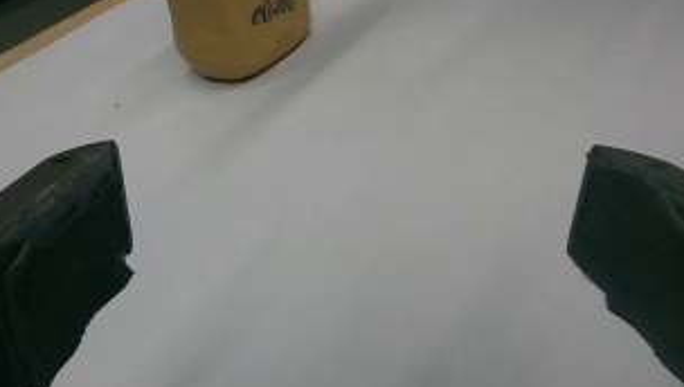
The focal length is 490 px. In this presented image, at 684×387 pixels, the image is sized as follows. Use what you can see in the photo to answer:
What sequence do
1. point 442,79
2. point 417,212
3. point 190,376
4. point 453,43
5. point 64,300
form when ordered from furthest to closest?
point 453,43
point 442,79
point 417,212
point 190,376
point 64,300

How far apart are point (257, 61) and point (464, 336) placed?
0.19 metres

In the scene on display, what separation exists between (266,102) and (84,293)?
0.19 meters

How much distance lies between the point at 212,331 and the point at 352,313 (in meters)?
0.05

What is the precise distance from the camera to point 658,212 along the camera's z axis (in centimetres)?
7.4

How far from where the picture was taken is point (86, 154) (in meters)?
0.09

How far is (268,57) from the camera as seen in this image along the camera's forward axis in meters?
0.28

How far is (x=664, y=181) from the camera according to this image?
76mm

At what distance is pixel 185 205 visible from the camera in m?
0.21

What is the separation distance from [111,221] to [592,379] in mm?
129

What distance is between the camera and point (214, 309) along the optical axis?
17.2 cm

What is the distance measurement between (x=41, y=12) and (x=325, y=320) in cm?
173.8

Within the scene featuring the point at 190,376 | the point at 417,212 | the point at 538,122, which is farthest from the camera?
the point at 538,122

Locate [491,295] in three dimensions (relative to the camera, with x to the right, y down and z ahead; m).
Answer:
(0.047, 0.033, 0.159)

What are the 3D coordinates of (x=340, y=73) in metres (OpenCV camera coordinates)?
(-0.001, -0.067, 0.269)

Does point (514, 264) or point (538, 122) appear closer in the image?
point (514, 264)

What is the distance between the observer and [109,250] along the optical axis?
8.6cm

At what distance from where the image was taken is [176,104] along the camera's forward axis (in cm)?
27.5

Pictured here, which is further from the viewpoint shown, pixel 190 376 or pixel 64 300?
pixel 190 376

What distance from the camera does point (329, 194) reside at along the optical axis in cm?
20.4

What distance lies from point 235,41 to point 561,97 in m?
0.17

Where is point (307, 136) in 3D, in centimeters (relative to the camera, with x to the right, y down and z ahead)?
(-1.7, -2.8, 23.4)
